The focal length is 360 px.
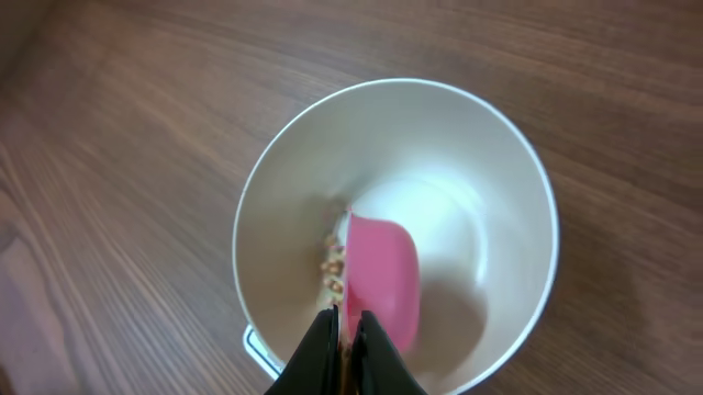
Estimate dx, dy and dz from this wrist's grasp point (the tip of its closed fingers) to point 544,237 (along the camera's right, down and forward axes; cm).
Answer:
(8.6, -1.7, 6.1)

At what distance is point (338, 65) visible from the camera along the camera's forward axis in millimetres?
351

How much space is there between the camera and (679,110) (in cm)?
23.3

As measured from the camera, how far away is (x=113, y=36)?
1.733 feet

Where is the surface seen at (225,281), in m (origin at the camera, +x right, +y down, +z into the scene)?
(-0.113, 0.078, 0.328)

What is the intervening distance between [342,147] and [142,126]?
328 mm

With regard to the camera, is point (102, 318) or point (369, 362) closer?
point (369, 362)

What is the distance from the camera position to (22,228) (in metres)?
0.475

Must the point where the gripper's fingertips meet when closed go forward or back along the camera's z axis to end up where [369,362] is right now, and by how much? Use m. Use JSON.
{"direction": "back", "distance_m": 0.029}

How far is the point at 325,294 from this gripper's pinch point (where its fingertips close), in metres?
0.151

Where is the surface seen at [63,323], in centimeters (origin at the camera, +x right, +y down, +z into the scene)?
(-31.8, 14.1, 39.3)

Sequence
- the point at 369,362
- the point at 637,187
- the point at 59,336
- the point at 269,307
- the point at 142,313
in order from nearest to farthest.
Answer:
the point at 369,362
the point at 269,307
the point at 637,187
the point at 142,313
the point at 59,336

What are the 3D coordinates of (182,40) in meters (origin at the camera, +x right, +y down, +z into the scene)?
(-0.215, -0.205, 0.461)

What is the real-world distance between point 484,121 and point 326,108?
0.091m

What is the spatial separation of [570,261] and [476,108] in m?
0.131

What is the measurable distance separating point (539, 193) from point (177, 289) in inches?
12.92

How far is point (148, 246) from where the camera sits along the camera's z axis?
0.377 meters

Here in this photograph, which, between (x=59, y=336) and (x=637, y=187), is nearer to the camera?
(x=637, y=187)

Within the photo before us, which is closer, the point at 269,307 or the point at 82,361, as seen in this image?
the point at 269,307

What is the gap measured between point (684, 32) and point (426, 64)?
0.583ft

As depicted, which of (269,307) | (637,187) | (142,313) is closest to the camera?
(269,307)

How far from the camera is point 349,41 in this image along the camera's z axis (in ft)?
1.164

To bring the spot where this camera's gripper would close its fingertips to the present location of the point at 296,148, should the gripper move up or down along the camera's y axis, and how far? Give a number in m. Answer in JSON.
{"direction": "up", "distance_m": 0.065}

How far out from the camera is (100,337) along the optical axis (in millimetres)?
367

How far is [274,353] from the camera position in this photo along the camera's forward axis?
0.180 meters

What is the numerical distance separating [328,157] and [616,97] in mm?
208

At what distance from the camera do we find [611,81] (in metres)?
0.253
